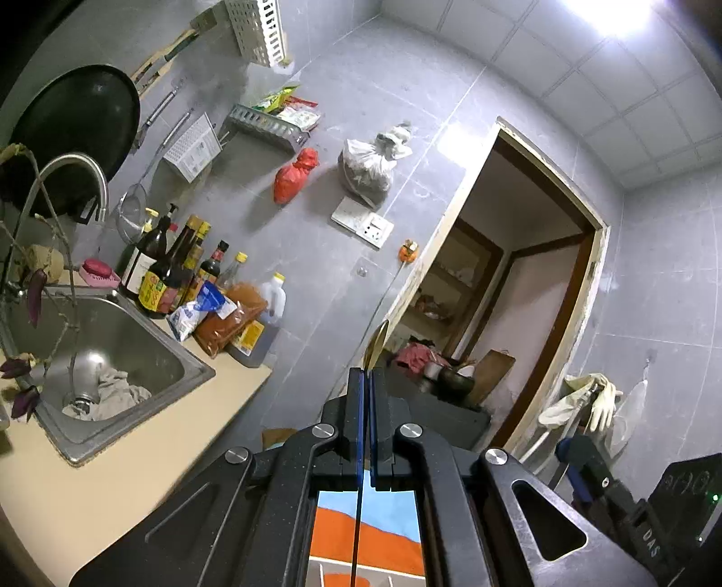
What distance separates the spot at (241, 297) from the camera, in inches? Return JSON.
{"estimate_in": 26.1}
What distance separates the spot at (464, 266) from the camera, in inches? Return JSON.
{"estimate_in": 86.6}
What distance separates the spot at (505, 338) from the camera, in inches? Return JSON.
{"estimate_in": 63.5}
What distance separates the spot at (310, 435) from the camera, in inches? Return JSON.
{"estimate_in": 3.1}
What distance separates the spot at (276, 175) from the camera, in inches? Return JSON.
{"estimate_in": 27.5}
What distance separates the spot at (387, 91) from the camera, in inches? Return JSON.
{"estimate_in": 31.1}
